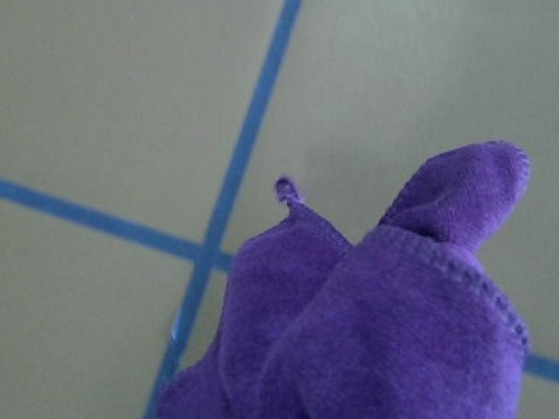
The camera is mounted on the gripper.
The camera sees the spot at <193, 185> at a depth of 379 mm.
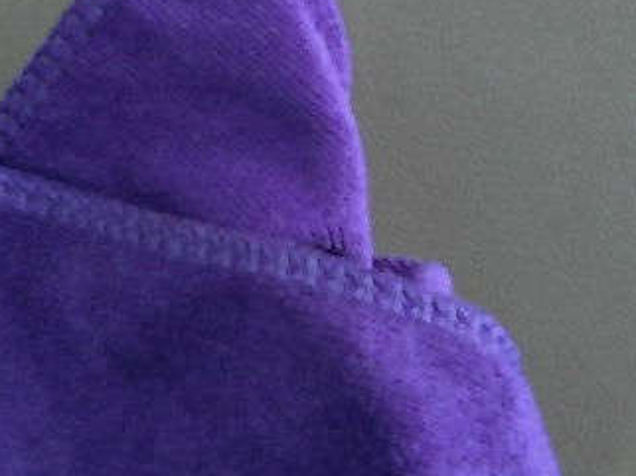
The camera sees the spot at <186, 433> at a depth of 149 mm.
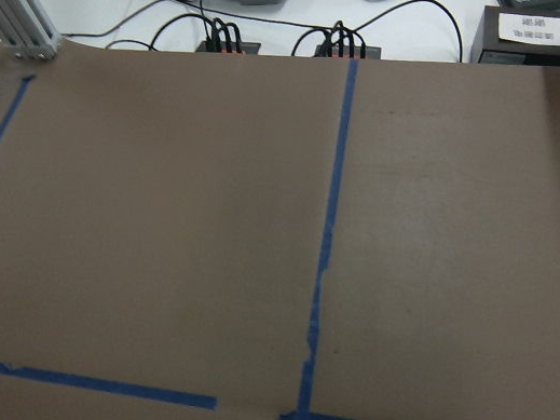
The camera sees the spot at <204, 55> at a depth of 617 mm.
